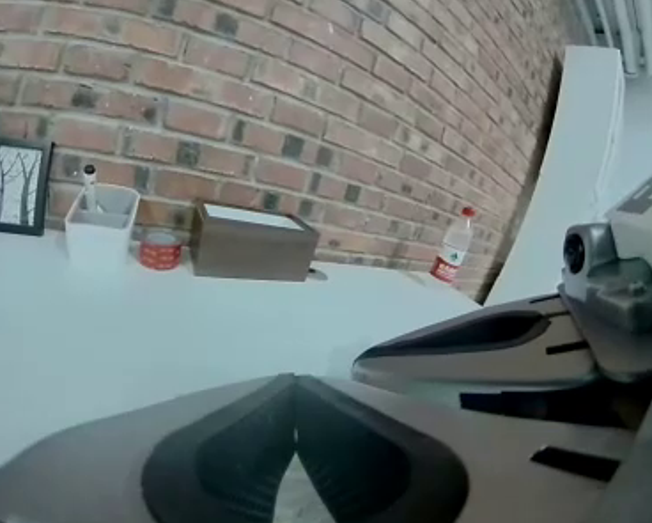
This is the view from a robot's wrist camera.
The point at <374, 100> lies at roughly fifty-four centimetres from the camera.
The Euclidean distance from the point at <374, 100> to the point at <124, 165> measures fifty-two centimetres.
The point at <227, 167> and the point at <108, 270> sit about twenty-seven centimetres from each other.
